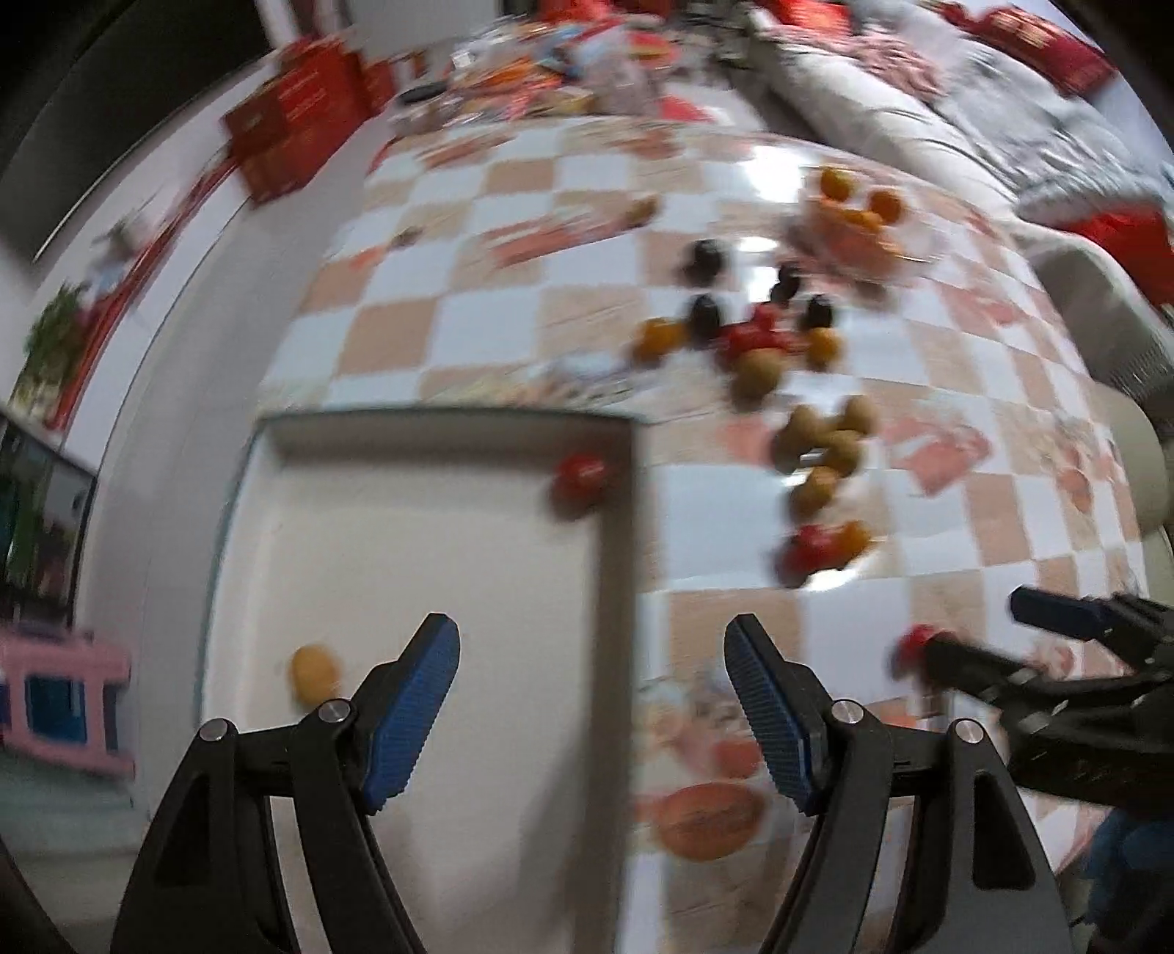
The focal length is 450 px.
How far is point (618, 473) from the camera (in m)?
0.217
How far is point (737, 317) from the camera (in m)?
0.261
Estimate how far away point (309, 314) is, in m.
0.273
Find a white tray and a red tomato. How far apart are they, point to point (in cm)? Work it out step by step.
White tray: pixel (365, 521), depth ≈ 21.3 cm
Red tomato: pixel (585, 475), depth ≈ 20.0 cm
Offset across the image ≈ 11.6 cm
Depth offset = 21.3 − 20.0 = 1.3 cm
Total distance = √(offset across the image² + depth offset²) = √(11.6² + 1.3²) = 11.7 cm
